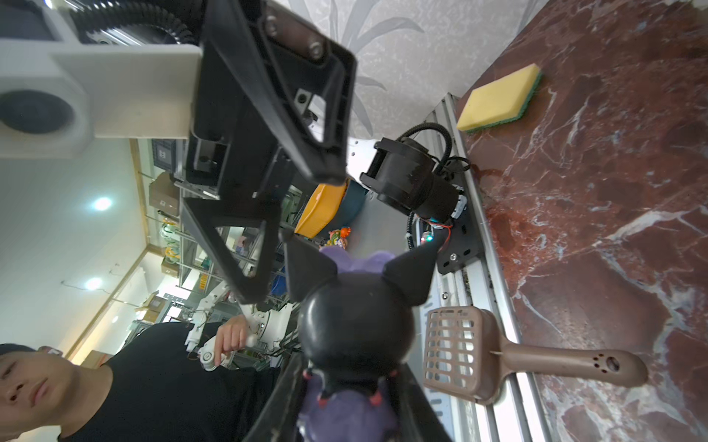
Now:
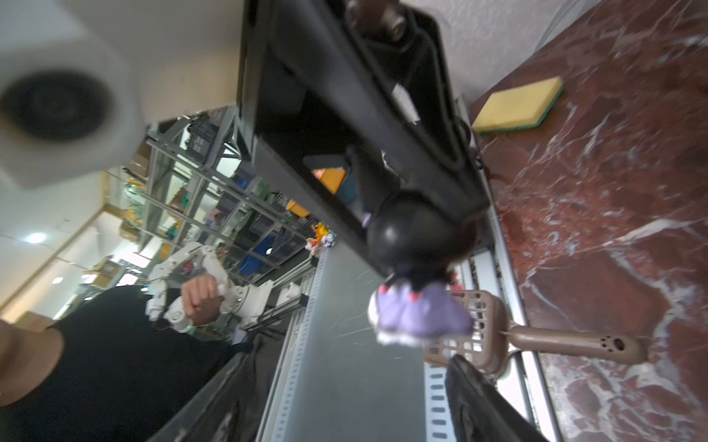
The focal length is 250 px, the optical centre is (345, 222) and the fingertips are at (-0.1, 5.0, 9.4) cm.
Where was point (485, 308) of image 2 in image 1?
[473, 326]
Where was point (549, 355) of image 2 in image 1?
[544, 376]
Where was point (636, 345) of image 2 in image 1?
[633, 364]
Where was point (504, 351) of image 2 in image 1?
[498, 372]
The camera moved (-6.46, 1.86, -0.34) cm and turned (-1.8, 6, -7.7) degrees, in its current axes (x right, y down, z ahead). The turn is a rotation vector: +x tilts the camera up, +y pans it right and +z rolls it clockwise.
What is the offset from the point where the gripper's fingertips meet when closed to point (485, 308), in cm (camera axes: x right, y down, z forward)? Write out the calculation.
Same point in image 1: (473, 326)
Lens distortion: small
With the camera's turn undone = (473, 326) rotated by (1.8, -6, 7.7) degrees = (427, 326)
Parallax in x = 427 - 485 = -58 px
Pixels from centre = 427 - 345 = 82 px
Depth = (focal length × move right - pixels from centre × move ahead) / parallax = (250 × (-6.46) - 82 × (-0.34)) / (-58) = (-1615 - (-27.88)) / (-58) = -1587.12 / (-58) = 27.4 cm
Right of the camera ≈ 15.5 cm
Down from the camera ≈ 8.8 cm
From the fingertips = (right, down, depth) - fingertips = (15.5, 8.8, 27.4) - (-0.1, 5.0, 9.4) = (15.6, 3.8, 18.0) cm
Between the fingers? no
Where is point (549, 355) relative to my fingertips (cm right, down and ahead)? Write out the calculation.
Same point in image 1: (544, 376)
Lens distortion: small
With the camera's turn undone = (544, 376) rotated by (1.8, -6, 7.7) degrees = (482, 377)
Parallax in x = 482 - 549 = -67 px
Pixels from centre = 482 - 345 = 137 px
Depth = (focal length × move right - pixels from centre × move ahead) / parallax = (250 × (-6.46) - 137 × (-0.34)) / (-67) = (-1615 - (-46.58)) / (-67) = -1568.42 / (-67) = 23.4 cm
Right of the camera ≈ 19.2 cm
Down from the camera ≈ 11.7 cm
From the fingertips = (right, down, depth) - fingertips = (19.2, 11.7, 23.4) - (-0.1, 5.0, 9.4) = (19.3, 6.7, 14.0) cm
Between the fingers? no
